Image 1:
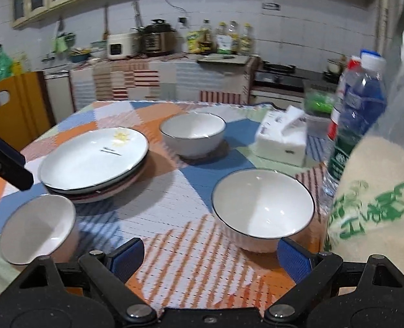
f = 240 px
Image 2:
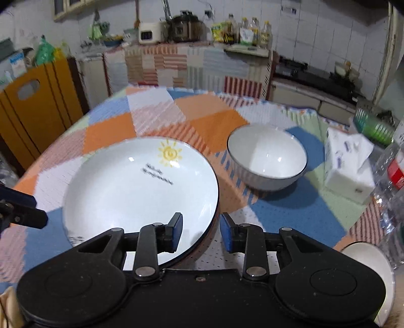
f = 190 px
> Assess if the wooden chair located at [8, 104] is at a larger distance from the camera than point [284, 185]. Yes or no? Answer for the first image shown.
Yes
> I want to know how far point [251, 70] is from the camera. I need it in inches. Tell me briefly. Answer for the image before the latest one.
Somewhere near 51.0 inches.
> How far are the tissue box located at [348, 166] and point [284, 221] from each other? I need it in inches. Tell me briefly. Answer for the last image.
approx 5.8 inches
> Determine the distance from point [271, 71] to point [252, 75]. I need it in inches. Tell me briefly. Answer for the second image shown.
~4.9 inches
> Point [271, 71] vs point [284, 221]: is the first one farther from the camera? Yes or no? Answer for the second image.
Yes
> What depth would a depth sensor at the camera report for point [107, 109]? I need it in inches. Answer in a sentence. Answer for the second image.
It's about 19.1 inches away.
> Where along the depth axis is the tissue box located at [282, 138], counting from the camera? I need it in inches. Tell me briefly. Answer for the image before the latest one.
Maybe 16.2 inches.
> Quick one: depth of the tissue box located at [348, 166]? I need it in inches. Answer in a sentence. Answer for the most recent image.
Its depth is about 9.4 inches.
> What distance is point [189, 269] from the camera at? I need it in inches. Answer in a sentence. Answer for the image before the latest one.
It's 10.0 inches away.
